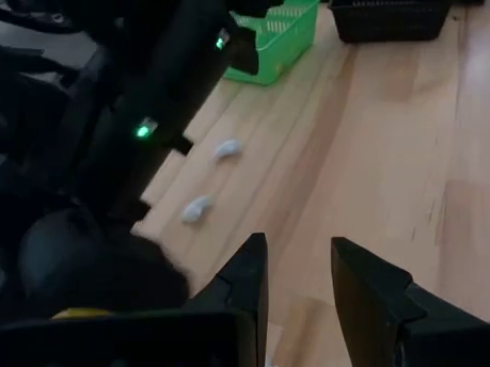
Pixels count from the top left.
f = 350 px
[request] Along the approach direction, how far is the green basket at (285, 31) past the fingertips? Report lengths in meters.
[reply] Roughly 0.364 meters.
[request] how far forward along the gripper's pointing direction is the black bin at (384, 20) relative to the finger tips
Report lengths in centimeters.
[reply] Still 39.5 centimeters.
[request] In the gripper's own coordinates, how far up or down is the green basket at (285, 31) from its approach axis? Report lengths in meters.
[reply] It's 0.100 meters up in the gripper's frame.
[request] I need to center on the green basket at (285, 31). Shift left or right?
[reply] It's left for the green basket at (285, 31).
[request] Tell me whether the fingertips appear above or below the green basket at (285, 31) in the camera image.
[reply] In the camera image, the fingertips are below the green basket at (285, 31).
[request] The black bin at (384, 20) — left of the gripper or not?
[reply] no
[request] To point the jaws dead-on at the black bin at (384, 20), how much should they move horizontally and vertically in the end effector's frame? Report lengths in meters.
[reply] It's 0.115 meters right and 0.115 meters up in the gripper's frame.
